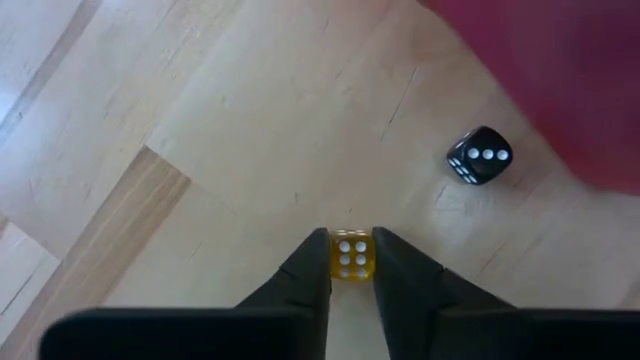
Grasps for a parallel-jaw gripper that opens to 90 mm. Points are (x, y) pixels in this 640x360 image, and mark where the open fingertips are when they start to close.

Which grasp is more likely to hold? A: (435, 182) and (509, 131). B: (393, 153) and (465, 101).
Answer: A

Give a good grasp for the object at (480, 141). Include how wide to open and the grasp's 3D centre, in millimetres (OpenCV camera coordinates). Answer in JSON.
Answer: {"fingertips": [[431, 195], [514, 118]], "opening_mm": 37, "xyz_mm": [49, -8, 104]}

